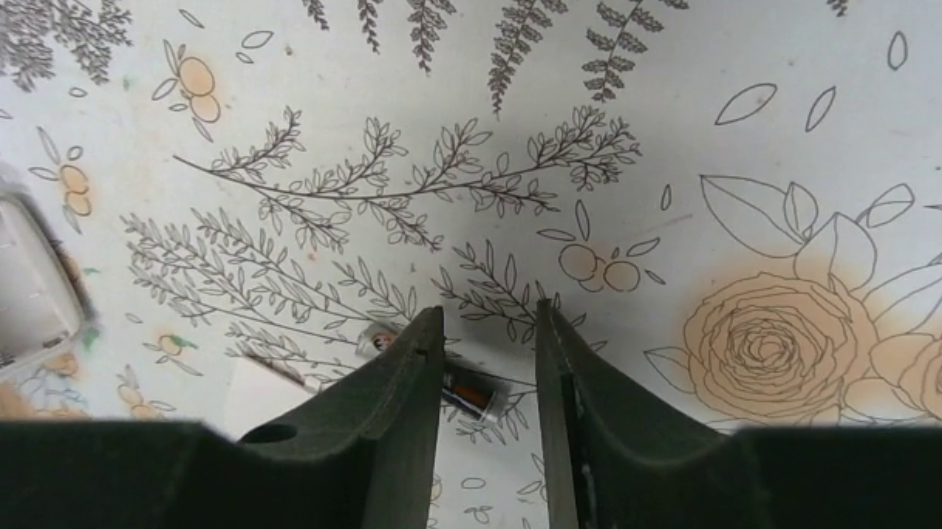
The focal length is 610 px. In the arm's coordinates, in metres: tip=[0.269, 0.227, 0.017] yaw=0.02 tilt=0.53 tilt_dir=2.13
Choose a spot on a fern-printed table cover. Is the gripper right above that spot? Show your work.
Fern-printed table cover: at (672, 101)
Where the gripper would land: (497, 309)
Offset right in the picture ~ 0.036 m
Offset up in the picture ~ 0.055 m
Picture right, in the arm's axes = (cos(yaw), sin(yaw)) = (cos(0.02), sin(0.02)) = (1.000, 0.020)
Picture up, in the arm's axes = (-sin(yaw), cos(yaw)) = (-0.020, 1.000)
Move = offset right * picture right + offset up * picture up = 0.036 * (1.000, 0.020) + 0.055 * (-0.020, 1.000) = (0.035, 0.056) m
Target = tip + move = (0.269, 0.227) + (0.035, 0.056) = (0.304, 0.283) m
Length of the move = sqrt(0.035**2 + 0.056**2) = 0.066 m
Lined up (within 0.02 m)? 0.066 >= 0.02, so no
